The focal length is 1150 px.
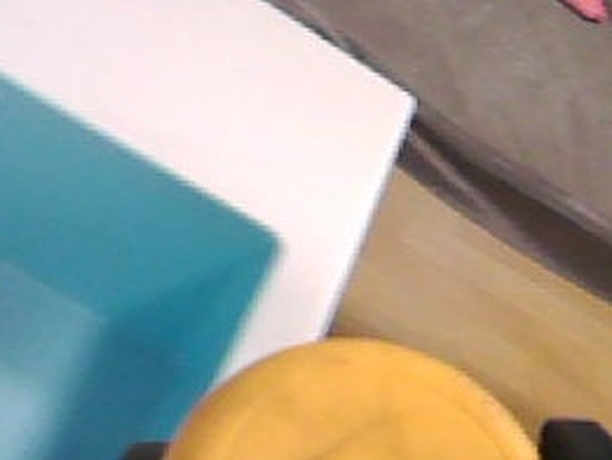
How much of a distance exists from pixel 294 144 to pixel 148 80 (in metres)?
0.111

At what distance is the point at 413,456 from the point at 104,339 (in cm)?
50.4

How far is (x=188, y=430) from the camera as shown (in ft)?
0.387

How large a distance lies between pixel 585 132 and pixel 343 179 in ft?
1.190

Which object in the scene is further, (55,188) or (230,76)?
(230,76)

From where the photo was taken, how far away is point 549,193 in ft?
3.307

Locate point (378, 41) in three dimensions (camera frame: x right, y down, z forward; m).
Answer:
(0.065, -0.166, 1.024)

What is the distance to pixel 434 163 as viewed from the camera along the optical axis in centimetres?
103.8

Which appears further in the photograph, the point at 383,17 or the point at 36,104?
the point at 383,17

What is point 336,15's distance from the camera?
1016 mm

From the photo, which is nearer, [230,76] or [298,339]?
[298,339]

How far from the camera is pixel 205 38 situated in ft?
2.874

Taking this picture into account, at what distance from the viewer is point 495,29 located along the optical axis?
1165 mm

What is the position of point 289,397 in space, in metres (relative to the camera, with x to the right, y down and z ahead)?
(-0.002, 0.017, 0.117)

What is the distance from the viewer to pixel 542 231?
1059 mm

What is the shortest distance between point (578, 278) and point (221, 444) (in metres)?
1.011

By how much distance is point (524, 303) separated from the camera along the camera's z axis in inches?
89.97

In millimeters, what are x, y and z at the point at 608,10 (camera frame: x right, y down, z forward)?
(354, -256, 1344)

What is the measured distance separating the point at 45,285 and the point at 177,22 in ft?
1.051

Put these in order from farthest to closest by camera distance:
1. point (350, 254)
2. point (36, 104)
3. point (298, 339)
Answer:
point (350, 254)
point (298, 339)
point (36, 104)

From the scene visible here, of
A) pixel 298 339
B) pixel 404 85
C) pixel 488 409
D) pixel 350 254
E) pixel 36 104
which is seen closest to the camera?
pixel 488 409

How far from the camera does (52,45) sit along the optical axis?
2.544 ft

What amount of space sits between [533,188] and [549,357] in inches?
49.24
